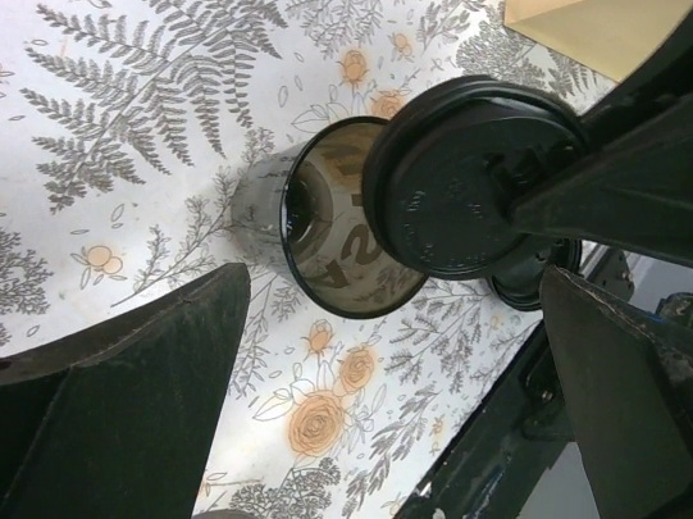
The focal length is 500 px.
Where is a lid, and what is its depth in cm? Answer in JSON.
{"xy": [470, 144], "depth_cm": 16.5}
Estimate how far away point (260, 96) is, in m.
0.284
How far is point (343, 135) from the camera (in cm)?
22.1
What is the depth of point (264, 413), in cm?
29.4
